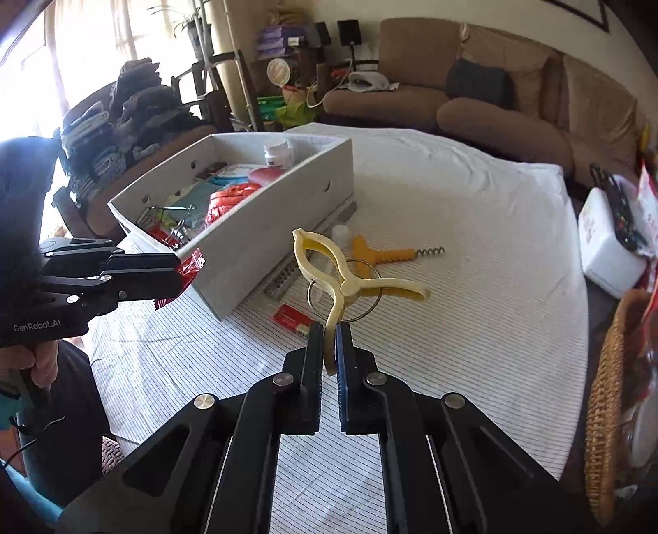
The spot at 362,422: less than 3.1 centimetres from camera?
no

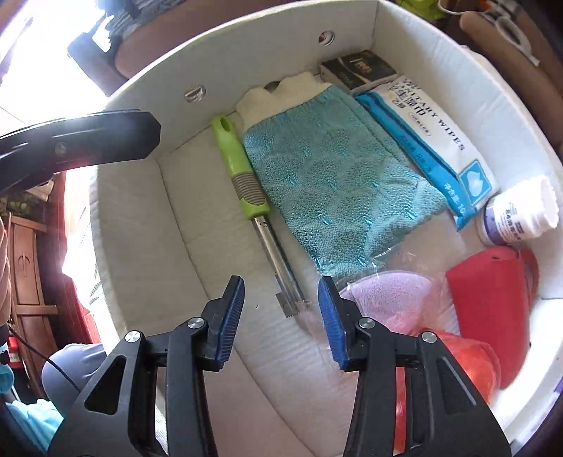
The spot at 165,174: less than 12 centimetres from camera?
no

